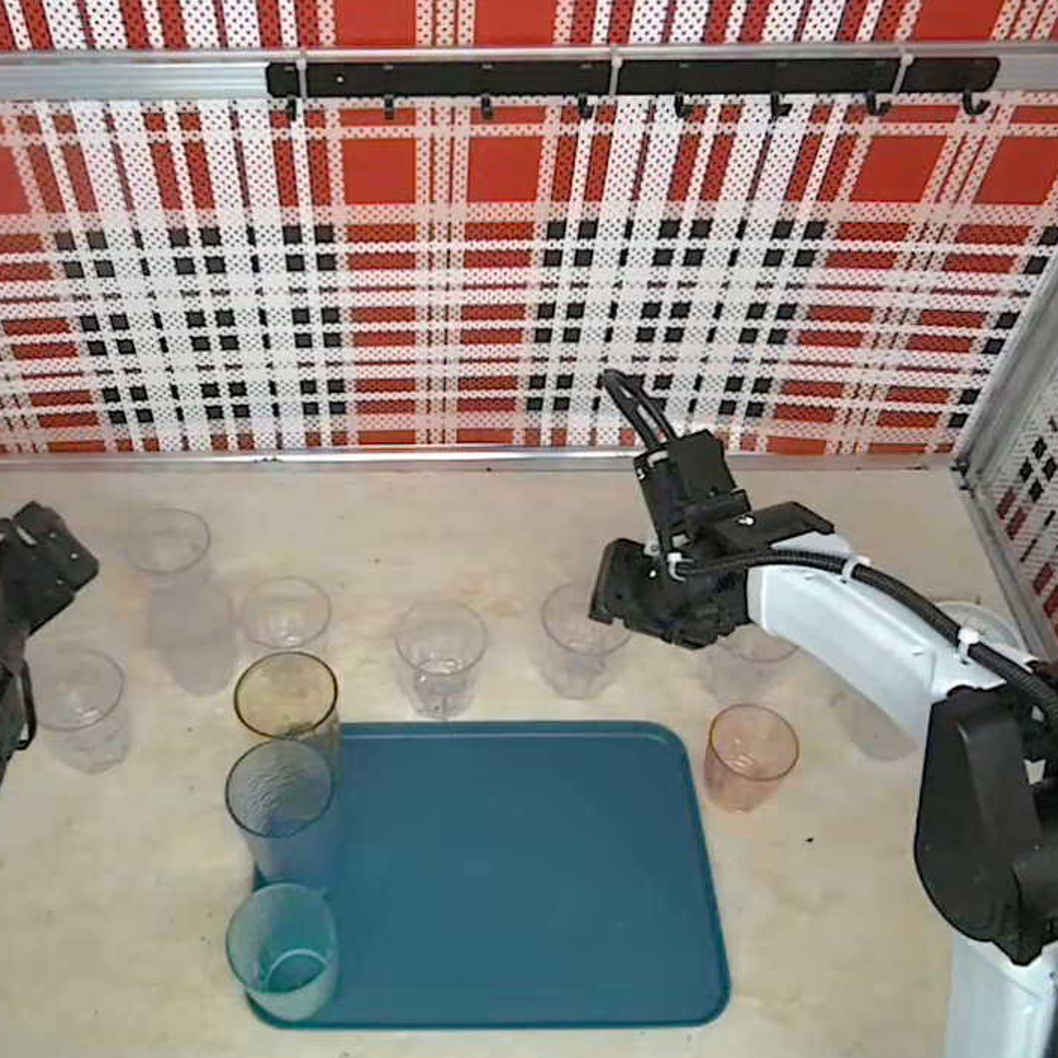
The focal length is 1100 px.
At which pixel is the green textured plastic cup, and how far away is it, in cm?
(283, 945), 87.1 cm
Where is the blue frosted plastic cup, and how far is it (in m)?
(282, 790), 0.893 m
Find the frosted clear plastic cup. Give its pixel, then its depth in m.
(190, 619), 0.990 m
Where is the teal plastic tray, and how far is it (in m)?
(574, 881), 0.916 m
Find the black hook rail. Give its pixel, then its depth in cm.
(483, 82), 89.7 cm
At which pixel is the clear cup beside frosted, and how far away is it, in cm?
(276, 611), 106.9 cm
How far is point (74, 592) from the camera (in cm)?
77.6
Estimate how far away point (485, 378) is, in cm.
123.3
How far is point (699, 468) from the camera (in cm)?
78.2
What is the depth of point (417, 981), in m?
0.856
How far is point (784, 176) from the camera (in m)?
1.020
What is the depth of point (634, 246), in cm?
107.9
